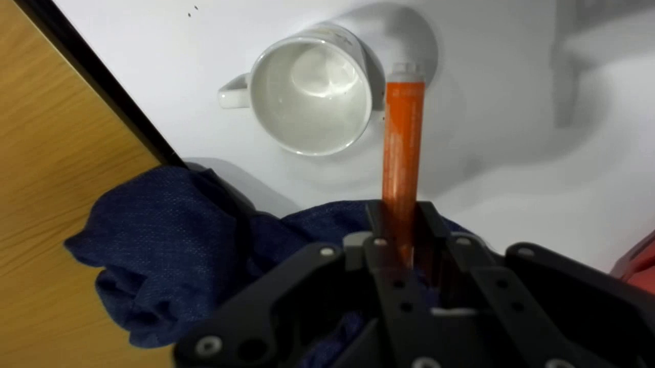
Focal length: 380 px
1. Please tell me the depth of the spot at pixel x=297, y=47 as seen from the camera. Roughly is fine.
That's 0.32 m.
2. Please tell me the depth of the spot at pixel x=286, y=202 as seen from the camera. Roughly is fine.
That's 0.46 m.
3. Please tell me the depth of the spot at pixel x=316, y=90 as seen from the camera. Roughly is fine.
That's 0.35 m.
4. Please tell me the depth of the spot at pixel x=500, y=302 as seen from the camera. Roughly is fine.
That's 0.09 m.
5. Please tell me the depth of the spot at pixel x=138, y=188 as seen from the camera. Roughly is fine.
That's 0.41 m.
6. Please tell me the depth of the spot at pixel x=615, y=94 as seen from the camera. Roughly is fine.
That's 0.33 m.
